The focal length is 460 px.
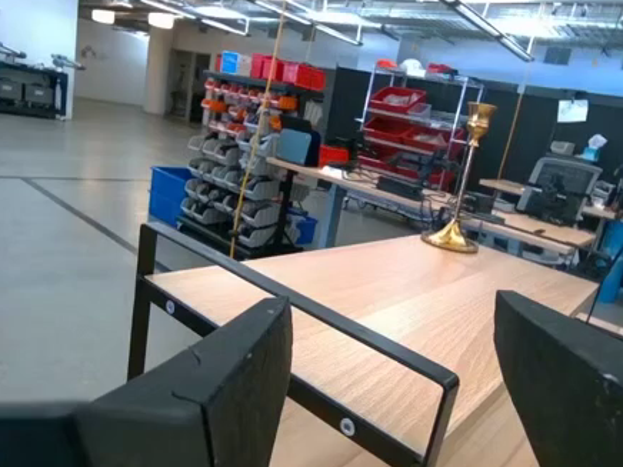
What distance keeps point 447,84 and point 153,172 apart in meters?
3.188

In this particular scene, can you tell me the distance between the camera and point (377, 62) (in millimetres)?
5246

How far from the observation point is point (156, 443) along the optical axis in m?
0.049

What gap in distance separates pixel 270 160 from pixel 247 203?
42.8 centimetres

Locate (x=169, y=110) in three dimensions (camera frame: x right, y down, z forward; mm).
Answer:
(-1744, -1527, 5921)

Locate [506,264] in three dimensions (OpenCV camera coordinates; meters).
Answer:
(0.209, 0.034, 0.477)

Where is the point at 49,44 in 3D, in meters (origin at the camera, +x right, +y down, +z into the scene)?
(-3.117, -2.260, 5.814)

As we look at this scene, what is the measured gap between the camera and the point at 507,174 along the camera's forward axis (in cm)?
476.7

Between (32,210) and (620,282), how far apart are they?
4.839 metres

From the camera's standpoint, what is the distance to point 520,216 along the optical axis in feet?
7.778

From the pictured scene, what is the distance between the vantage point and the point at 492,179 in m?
4.892

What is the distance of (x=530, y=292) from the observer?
399 millimetres

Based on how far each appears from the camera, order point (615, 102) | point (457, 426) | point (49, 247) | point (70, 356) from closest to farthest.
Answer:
point (457, 426) → point (70, 356) → point (49, 247) → point (615, 102)

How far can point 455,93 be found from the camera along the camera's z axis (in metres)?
4.951

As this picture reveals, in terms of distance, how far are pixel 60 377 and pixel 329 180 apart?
1.499 metres

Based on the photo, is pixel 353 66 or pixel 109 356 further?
pixel 353 66

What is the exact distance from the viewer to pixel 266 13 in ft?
17.435

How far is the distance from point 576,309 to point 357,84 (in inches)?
208.32

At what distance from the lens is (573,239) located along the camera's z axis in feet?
6.785

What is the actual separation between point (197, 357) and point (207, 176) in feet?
11.242

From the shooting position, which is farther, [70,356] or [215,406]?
[70,356]

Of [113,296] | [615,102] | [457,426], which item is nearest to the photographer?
[457,426]

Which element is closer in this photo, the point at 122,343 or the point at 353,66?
the point at 122,343
